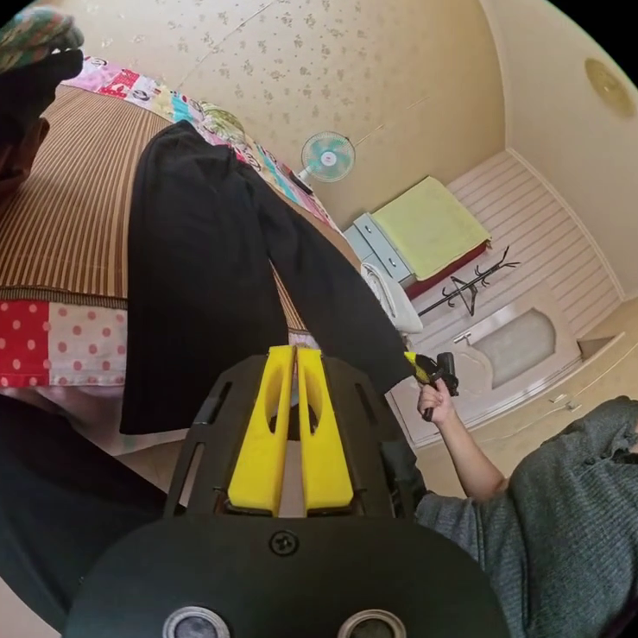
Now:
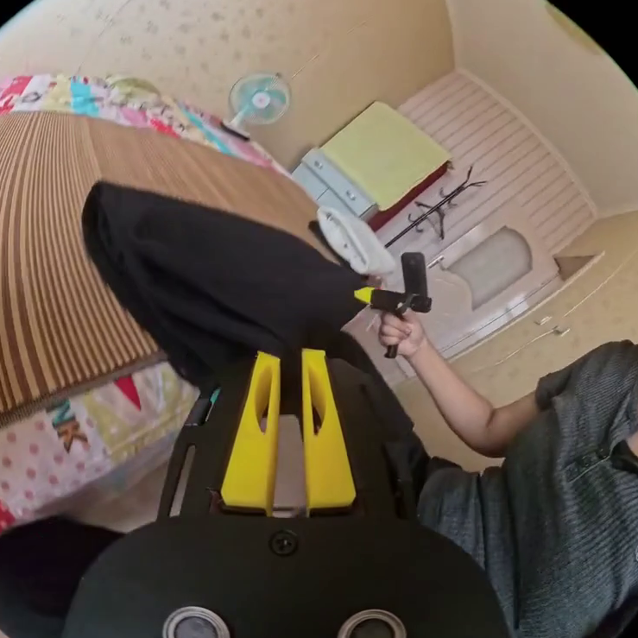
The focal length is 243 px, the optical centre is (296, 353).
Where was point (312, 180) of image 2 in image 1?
[360, 242]
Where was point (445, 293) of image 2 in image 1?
[468, 369]
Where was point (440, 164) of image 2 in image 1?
[480, 242]
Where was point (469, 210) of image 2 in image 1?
[501, 290]
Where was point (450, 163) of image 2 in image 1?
[488, 242]
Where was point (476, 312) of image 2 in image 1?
[496, 392]
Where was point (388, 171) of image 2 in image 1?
[430, 244]
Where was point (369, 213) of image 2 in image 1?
[407, 281]
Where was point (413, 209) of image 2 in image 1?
[448, 283]
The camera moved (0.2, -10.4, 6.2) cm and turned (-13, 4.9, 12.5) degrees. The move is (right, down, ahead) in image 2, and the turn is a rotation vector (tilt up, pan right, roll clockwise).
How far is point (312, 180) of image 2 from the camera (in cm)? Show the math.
Same point in image 1: (360, 242)
Lens distortion: too large to triangulate
Estimated depth ≈ 222.6 cm
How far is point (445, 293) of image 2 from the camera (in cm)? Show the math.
Same point in image 1: (468, 369)
Lens distortion: too large to triangulate
Estimated depth ≈ 234.0 cm
